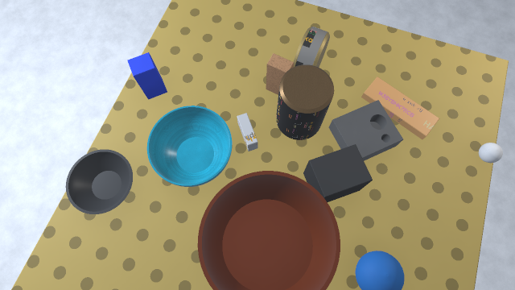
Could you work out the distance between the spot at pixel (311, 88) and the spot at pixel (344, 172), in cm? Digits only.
12.2
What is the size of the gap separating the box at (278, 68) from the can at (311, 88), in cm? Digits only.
0.9
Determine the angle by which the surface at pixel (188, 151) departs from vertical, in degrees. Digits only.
90
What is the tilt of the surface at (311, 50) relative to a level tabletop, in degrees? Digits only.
24
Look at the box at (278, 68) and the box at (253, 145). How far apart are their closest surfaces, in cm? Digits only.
6.4
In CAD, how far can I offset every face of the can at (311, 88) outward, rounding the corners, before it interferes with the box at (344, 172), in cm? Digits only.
4.9
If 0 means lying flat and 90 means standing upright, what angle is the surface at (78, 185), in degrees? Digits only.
48
